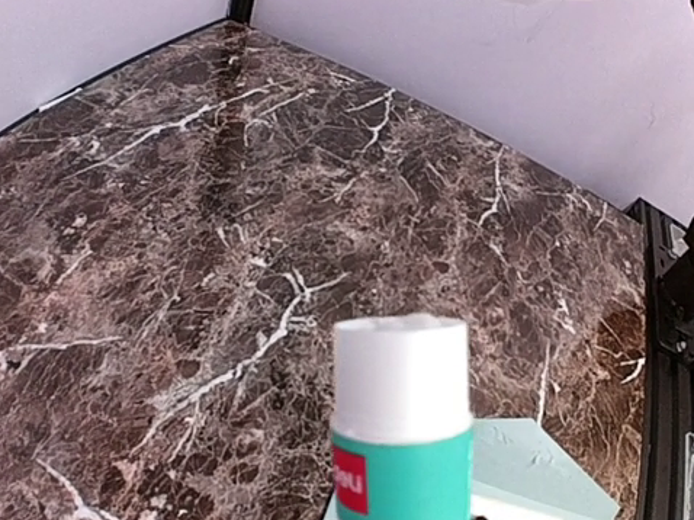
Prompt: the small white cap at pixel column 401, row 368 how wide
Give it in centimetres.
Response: 1.9 centimetres.

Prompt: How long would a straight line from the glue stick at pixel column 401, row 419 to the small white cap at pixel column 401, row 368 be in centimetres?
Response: 0.7 centimetres.

